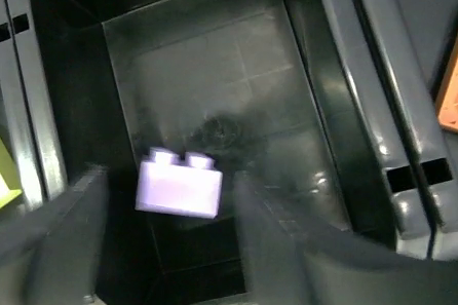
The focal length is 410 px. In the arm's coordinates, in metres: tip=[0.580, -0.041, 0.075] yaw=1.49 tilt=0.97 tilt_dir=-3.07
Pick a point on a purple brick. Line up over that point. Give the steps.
Purple brick: at (174, 187)
Spot straight below the gripper: (184, 177)
Gap right in the picture ≈ -0.005 m
Gap up in the picture ≈ -0.004 m
Picture right, in the arm's axes = (cos(yaw), sin(yaw)) = (cos(1.49), sin(1.49)) = (0.081, 0.997)
Picture up, in the arm's axes = (-sin(yaw), cos(yaw)) = (-0.997, 0.081)
Move = gap right × picture right + gap up × picture up = -0.005 × (0.081, 0.997) + (-0.004) × (-0.997, 0.081) = (0.004, -0.005) m
Target = tip + move = (0.580, -0.041) + (0.004, -0.005) = (0.584, -0.046) m
Length of the move = √(0.004² + (-0.005)²) = 0.006 m
Already lined up (within 0.02 m)? 0.006 < 0.02, so yes
